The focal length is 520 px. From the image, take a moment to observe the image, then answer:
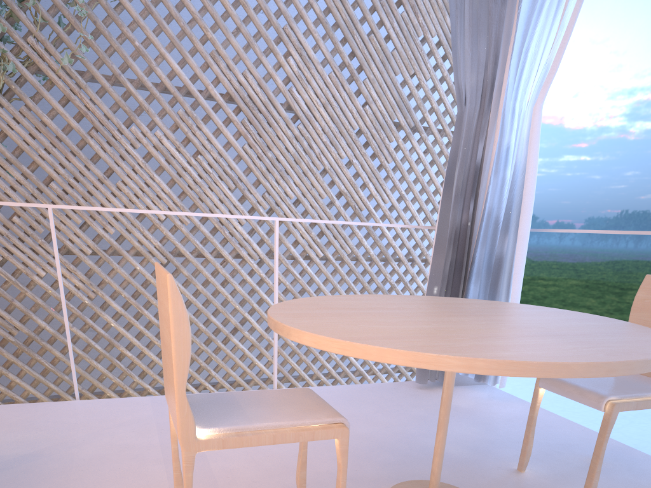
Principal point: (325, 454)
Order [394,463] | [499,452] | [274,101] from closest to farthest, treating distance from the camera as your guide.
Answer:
[394,463], [499,452], [274,101]

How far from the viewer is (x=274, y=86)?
3821 millimetres

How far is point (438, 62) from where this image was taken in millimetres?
3116

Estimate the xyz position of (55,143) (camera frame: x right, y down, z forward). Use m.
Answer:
(-1.26, -1.45, 2.44)

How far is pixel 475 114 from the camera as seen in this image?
4.68 feet

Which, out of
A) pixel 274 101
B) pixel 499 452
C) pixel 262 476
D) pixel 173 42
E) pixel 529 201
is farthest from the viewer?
pixel 274 101

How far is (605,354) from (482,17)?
1.23 meters

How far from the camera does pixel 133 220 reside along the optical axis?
2.69 meters

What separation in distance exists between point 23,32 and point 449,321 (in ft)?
13.1

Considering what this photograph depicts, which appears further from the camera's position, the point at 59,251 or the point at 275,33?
the point at 275,33

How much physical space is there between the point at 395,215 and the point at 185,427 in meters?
4.43

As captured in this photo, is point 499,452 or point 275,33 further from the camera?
point 275,33

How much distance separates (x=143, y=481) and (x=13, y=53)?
2454 millimetres

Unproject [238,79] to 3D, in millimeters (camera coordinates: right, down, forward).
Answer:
(-448, -1924, 2681)

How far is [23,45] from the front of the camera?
2.26 meters

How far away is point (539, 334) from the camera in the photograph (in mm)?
727

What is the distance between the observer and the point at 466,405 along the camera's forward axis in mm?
1554

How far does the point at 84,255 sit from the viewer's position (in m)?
2.66

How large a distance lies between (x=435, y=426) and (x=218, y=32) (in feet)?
12.2

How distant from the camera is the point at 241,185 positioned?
2871mm

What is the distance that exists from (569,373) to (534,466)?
2.07 feet

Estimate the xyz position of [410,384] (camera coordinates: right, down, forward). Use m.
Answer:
(0.28, -0.23, 1.75)

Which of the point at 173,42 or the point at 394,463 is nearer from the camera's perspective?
the point at 394,463
